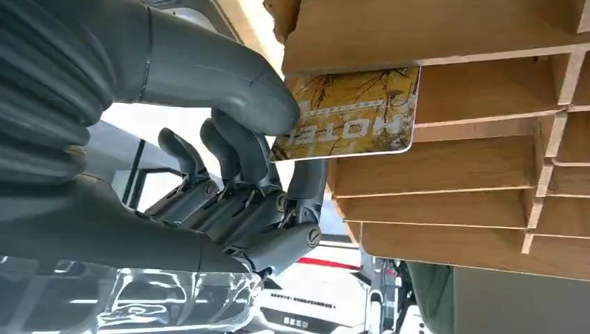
true distance pixel (527, 201) to pixel (491, 154)	33 millimeters.
pixel (485, 229) to pixel (547, 157) dist	87 millimeters.
pixel (485, 229) or pixel (547, 157) nearer camera	Pixel (547, 157).
depth offset pixel (465, 282) relative to pixel (500, 257)	100 millimeters.
viewer distance to pixel (491, 154)	159 millimeters.
point-to-point distance pixel (451, 221)–pixel (465, 282)	150 millimeters.
measured depth of pixel (527, 201)	161 millimeters.
camera range to pixel (451, 221)	183 millimeters.
